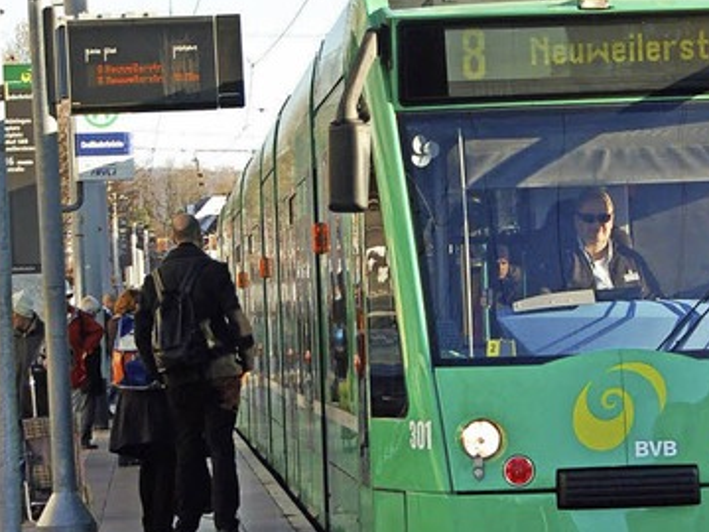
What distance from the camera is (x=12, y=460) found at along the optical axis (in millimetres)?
11756

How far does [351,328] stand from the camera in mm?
10624

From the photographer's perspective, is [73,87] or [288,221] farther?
[288,221]

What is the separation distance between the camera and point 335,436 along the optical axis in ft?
37.9

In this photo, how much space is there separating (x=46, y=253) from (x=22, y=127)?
16.4 feet

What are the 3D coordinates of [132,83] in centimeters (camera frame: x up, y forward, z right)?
(106, 1253, -129)

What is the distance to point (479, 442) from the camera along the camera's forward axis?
9.29m

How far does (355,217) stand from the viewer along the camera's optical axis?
10.3 metres

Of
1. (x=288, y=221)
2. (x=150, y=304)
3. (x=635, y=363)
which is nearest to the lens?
(x=635, y=363)

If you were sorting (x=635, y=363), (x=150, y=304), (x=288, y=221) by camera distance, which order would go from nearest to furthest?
(x=635, y=363), (x=150, y=304), (x=288, y=221)

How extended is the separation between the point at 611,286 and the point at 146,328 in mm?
3467

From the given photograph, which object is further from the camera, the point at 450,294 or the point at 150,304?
the point at 150,304

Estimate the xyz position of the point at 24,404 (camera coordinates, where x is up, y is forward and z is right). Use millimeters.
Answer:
(-1079, 16749, -2562)

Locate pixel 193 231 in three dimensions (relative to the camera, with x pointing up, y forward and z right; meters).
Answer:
(0.20, 12.27, -0.92)

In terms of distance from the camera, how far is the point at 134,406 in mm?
12824

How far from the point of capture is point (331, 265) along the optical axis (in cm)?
1145

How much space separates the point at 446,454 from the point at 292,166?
5.18m

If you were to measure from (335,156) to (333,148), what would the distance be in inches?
1.9

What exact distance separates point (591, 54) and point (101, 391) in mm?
12566

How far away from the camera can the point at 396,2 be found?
32.8 feet

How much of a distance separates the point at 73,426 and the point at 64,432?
0.31m

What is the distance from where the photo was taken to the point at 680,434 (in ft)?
30.5

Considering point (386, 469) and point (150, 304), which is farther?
point (150, 304)
